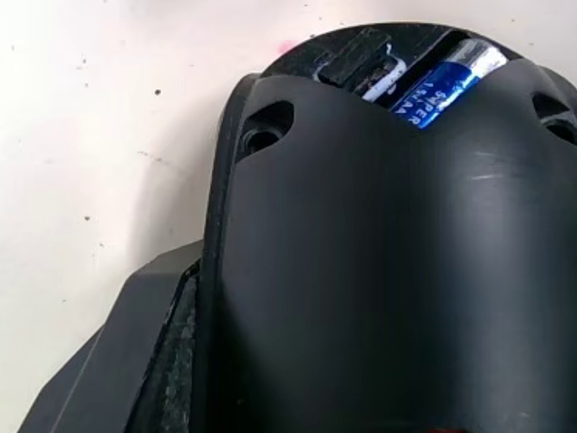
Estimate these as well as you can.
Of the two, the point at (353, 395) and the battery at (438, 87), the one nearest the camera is the point at (353, 395).
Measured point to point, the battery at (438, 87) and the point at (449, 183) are 2.0cm apart.
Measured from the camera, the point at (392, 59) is 9.9cm away.
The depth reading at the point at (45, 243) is 10.9cm.
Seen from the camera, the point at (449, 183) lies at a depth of 8.1cm.
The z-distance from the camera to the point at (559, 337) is 7.1cm.
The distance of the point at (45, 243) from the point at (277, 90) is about 4.9cm.
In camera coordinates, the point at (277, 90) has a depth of 9.5cm.
